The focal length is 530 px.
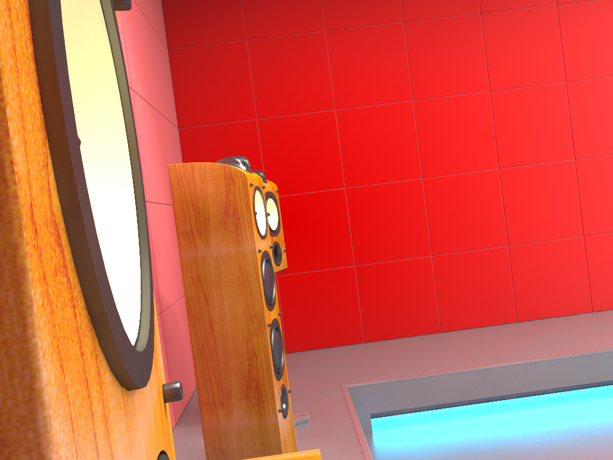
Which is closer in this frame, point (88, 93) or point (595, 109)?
point (88, 93)

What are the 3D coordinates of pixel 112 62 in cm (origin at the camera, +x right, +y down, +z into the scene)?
(-8, -7, 23)

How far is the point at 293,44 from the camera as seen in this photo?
132 inches

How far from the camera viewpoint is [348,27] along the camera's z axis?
3.36 m

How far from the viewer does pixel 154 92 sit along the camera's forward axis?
109 inches

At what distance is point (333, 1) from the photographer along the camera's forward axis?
336cm

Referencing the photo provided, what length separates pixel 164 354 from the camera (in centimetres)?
232

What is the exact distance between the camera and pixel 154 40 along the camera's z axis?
9.71 feet

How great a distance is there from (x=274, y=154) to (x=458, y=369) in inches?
65.9

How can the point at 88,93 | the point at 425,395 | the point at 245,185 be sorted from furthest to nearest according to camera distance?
the point at 425,395
the point at 245,185
the point at 88,93

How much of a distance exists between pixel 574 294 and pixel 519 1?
6.29 ft

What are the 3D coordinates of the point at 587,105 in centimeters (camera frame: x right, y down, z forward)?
(181, -80, 343)

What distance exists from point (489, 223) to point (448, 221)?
265 mm

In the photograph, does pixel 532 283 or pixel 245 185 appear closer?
pixel 245 185

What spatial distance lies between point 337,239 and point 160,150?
124cm

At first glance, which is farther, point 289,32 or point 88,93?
point 289,32

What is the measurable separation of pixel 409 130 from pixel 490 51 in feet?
2.37

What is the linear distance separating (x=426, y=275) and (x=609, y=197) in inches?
51.1

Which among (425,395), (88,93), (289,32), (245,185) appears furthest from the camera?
(289,32)

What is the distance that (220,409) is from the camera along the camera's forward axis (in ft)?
5.04

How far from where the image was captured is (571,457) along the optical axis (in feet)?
7.01

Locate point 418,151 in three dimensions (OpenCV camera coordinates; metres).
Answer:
(0.71, -0.50, 3.39)

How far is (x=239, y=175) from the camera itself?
150 centimetres
